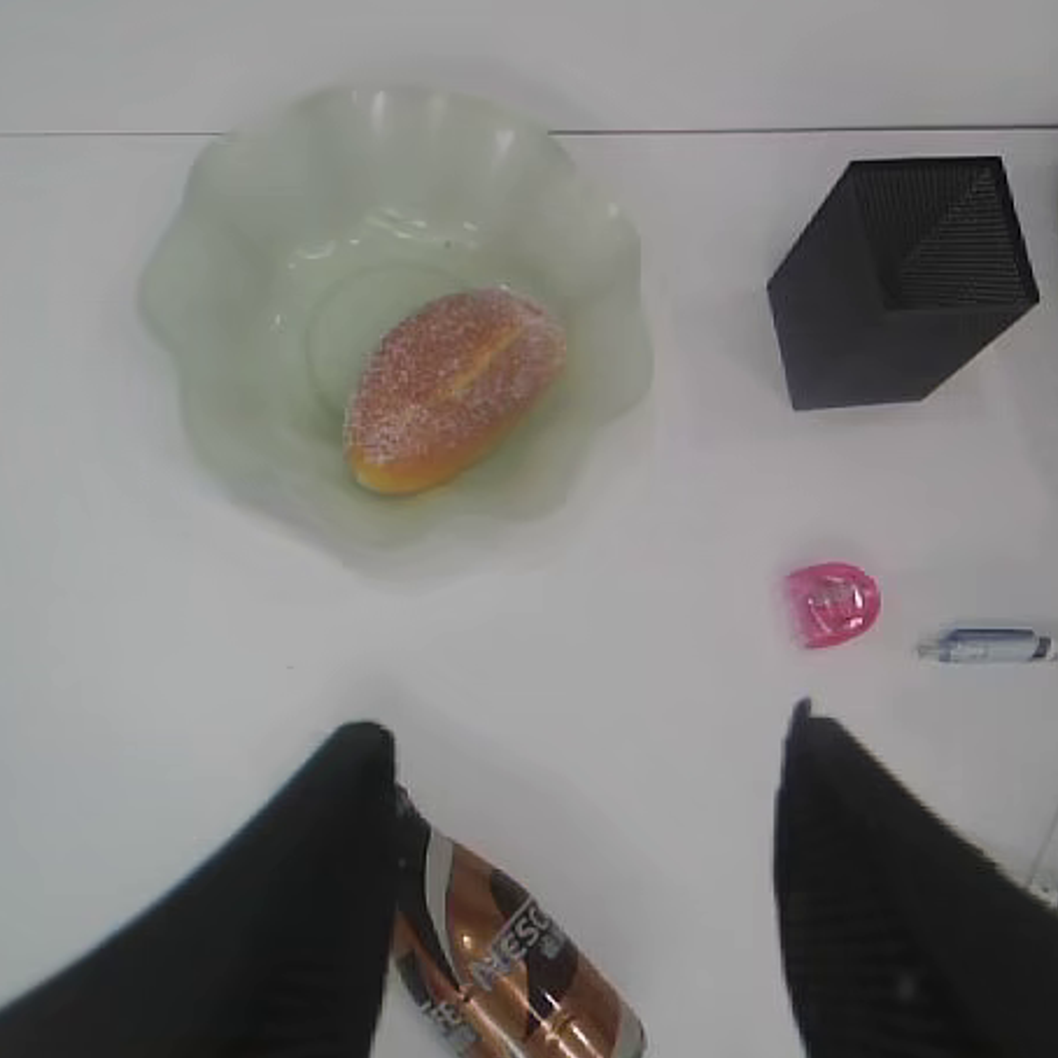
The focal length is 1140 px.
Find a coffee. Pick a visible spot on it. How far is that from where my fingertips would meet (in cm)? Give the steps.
Where the fingertips would meet: pixel (589, 800), depth ~ 12.0 cm
Coffee: pixel (516, 982), depth ~ 41.4 cm
Ahead = object depth - fingertip depth = 41.4 - 12.0 = 29.4 cm
Right of the fingertips ~ -2.1 cm
Down from the fingertips ~ 14.2 cm
Total distance = sqrt(ahead**2 + right**2 + down**2) = sqrt(29.4**2 + (-2.1)**2 + 14.2**2) = 32.7 cm
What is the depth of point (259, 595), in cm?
49.8
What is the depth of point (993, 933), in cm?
7.9
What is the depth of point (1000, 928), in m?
0.08
